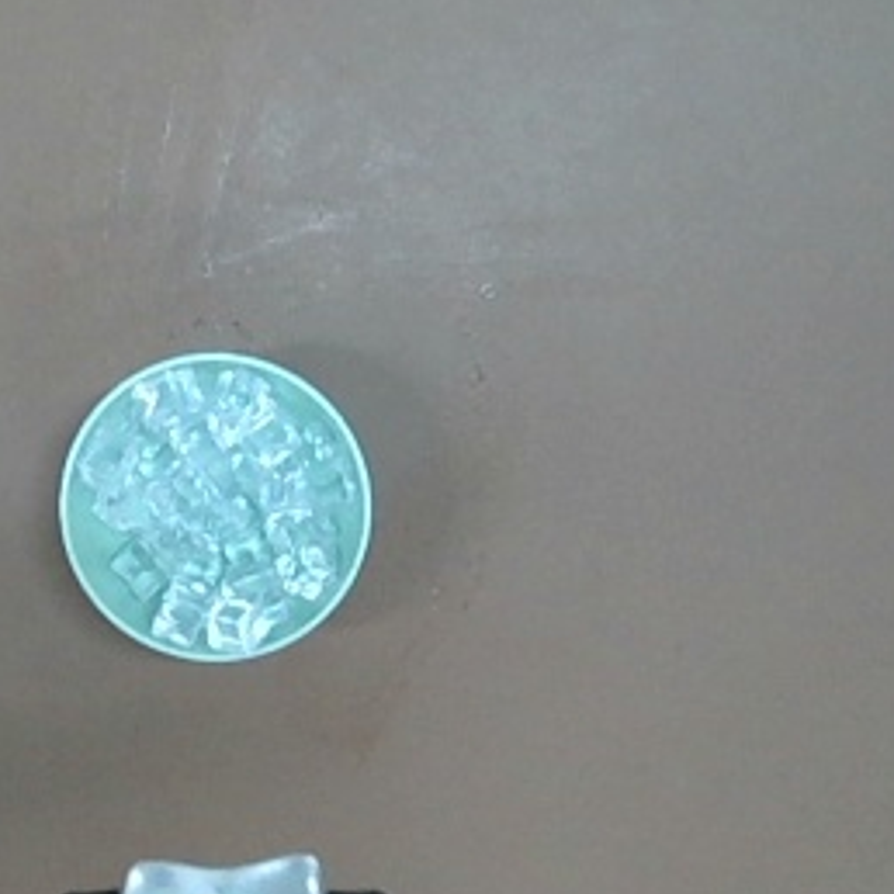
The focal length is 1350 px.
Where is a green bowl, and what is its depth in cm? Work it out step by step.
Pixel: (216, 511)
Endpoints: (60, 509), (372, 509)
Span in the image = 372 - 60 = 312 px
True span ≈ 13.5 cm
Distance from the camera = focal length × true span / span in the image = 1350 × 13.5 / 312 = 58.4 cm
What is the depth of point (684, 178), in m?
0.612
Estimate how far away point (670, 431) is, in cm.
62.6
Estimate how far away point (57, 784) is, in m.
0.649
